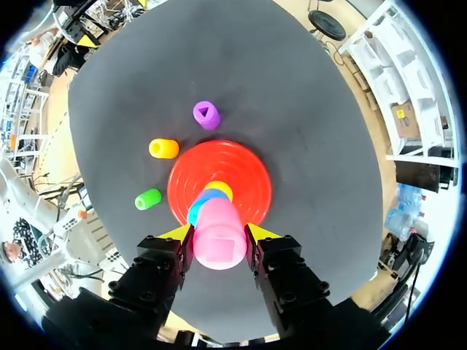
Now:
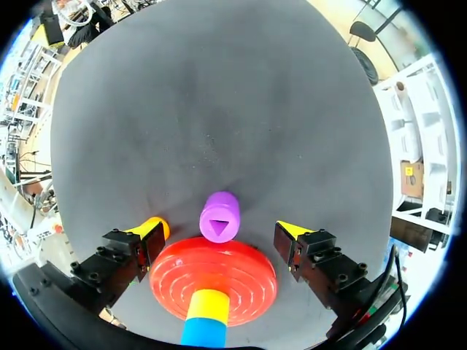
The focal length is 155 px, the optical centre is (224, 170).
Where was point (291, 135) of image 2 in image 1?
[242, 71]
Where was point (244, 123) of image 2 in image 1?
[212, 72]
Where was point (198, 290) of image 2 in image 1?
[204, 184]
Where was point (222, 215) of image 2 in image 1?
[204, 104]
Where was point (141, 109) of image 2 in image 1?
[150, 83]
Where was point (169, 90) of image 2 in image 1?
[165, 68]
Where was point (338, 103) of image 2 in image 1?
[273, 47]
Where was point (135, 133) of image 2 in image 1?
[148, 96]
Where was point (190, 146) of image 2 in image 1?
[184, 91]
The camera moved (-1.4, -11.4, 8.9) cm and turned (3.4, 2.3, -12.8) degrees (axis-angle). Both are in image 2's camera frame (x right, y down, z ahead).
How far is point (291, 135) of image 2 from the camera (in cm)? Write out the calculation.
Match in image 1: (242, 71)
Lens distortion: too large to triangulate
Depth ≈ 15.4 cm
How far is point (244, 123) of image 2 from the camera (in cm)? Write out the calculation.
Match in image 1: (212, 72)
Lens distortion: too large to triangulate
Depth ≈ 15.7 cm
